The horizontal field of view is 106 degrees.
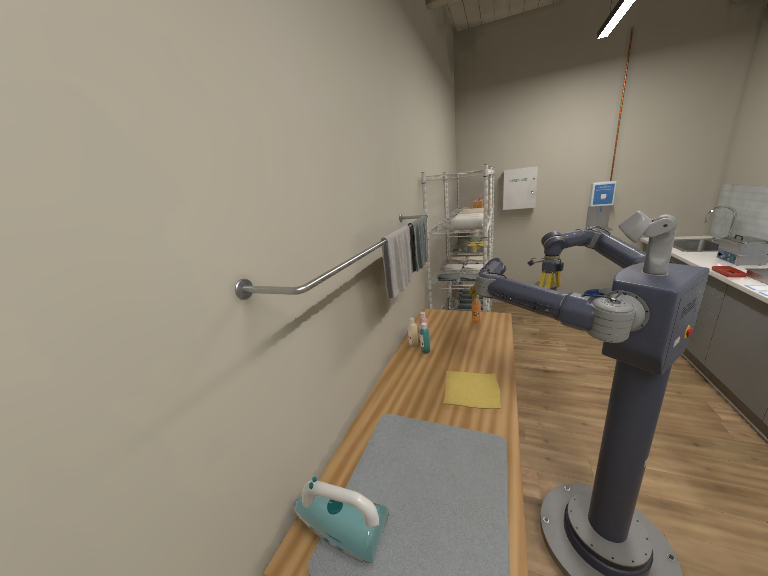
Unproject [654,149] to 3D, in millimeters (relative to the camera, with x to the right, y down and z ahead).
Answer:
(2807, -1437, 3022)

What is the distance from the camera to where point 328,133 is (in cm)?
99.1

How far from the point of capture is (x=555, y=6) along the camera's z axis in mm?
2915

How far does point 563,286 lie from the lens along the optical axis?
378.1cm

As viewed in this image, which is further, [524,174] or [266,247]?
[524,174]

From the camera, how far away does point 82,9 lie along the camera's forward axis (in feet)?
1.340

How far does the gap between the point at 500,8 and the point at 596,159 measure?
1.834 meters

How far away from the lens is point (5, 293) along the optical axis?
1.151 ft

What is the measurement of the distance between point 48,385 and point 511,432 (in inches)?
45.67

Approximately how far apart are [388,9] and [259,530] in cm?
217.4

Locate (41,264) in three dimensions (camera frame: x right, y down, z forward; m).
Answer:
(-0.444, -0.030, 0.378)

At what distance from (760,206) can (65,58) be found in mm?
4202

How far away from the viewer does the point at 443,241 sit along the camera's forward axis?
119.64 inches

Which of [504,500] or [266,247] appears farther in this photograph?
[504,500]

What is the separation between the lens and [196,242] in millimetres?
570

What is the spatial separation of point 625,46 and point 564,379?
326.1 cm

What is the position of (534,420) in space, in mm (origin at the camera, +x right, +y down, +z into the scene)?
(1108, 976, 2145)

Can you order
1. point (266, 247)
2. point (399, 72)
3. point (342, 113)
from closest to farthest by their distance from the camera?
point (266, 247) < point (342, 113) < point (399, 72)

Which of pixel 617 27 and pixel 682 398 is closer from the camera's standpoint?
pixel 682 398

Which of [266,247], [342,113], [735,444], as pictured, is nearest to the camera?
[266,247]

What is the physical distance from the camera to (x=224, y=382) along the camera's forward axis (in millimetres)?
636

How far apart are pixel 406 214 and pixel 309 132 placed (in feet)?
3.301

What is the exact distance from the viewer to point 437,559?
69.7cm
